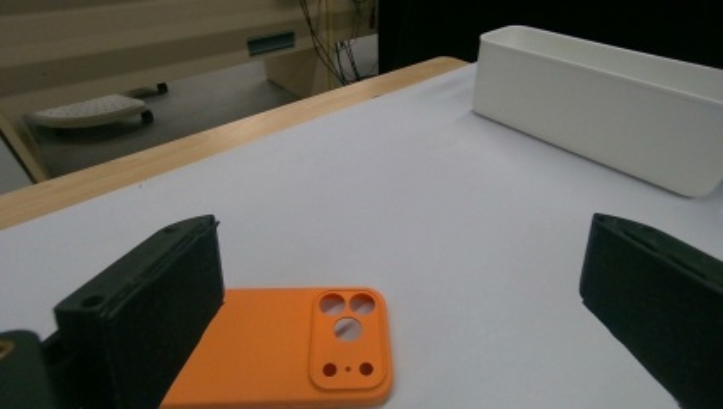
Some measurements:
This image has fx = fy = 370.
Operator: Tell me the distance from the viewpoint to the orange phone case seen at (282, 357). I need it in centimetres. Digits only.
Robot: 21.3
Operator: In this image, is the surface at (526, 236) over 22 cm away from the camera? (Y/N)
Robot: Y
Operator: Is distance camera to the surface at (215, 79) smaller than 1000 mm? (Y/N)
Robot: N
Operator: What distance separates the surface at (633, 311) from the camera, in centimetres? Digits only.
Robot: 7.5
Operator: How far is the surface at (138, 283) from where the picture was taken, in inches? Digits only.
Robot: 2.4
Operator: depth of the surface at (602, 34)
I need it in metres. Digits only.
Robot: 0.794
